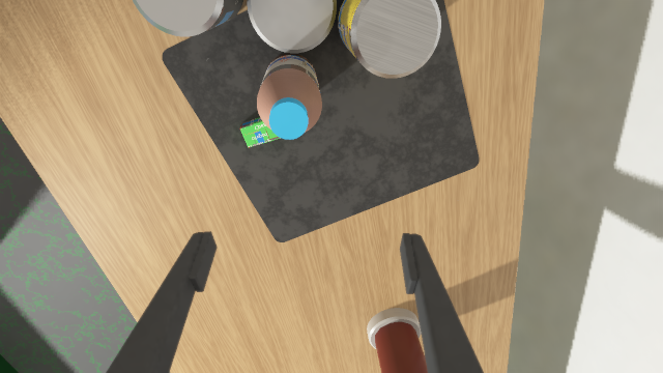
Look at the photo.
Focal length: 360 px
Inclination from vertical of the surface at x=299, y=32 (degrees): 90 deg
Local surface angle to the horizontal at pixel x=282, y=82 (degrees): 62 deg
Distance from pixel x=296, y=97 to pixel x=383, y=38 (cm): 8.4 cm
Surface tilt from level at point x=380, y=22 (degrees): 0 deg
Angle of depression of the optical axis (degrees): 61 deg
